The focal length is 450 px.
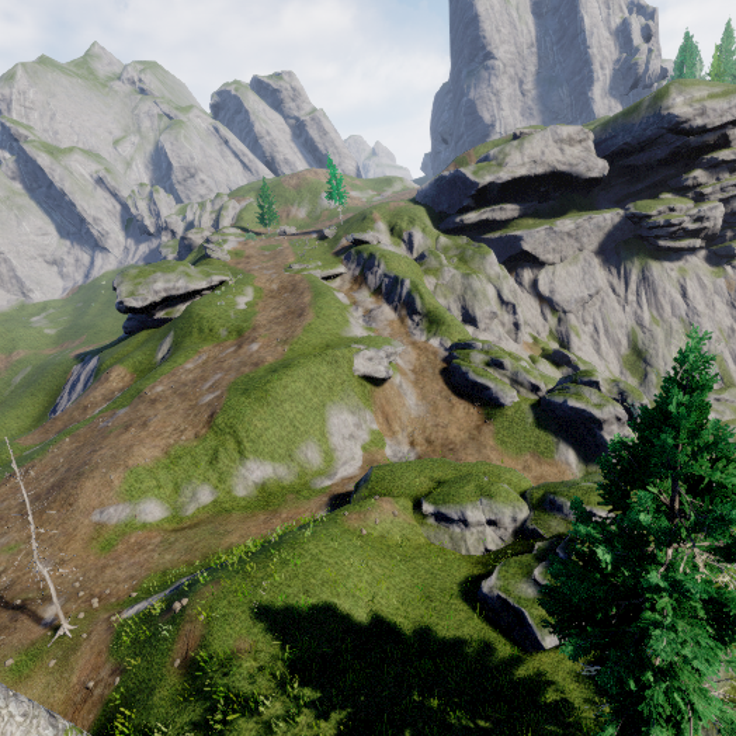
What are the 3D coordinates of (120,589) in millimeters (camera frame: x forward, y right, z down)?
(22164, -11935, 10588)

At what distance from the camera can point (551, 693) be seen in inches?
601

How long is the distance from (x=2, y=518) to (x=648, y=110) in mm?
83630

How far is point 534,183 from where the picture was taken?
64450 millimetres

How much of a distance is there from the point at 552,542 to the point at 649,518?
12418 millimetres

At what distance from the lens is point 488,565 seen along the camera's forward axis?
21.5 m

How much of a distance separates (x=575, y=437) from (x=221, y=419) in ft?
85.8

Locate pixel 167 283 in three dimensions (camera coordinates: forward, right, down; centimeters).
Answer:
(5389, -2422, -1037)

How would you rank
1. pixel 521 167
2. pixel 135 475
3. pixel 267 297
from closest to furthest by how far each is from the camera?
1. pixel 135 475
2. pixel 267 297
3. pixel 521 167

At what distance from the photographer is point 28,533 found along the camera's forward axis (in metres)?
26.2

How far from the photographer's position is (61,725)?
14.3 metres

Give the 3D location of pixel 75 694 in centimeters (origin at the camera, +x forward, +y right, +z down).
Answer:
(1754, -1103, 1225)

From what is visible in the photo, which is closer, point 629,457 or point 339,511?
point 629,457

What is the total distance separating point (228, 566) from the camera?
1980 centimetres

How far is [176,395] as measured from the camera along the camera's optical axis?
3586cm

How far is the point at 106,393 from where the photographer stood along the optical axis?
43.9 m

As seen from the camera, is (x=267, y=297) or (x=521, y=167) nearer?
(x=267, y=297)

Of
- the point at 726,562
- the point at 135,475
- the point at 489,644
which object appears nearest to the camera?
the point at 726,562

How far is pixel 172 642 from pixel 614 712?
14.5 meters

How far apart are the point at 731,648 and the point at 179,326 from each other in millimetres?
47663

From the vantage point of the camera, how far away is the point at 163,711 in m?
15.2

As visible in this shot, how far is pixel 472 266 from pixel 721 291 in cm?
3697

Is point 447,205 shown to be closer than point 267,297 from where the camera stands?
No
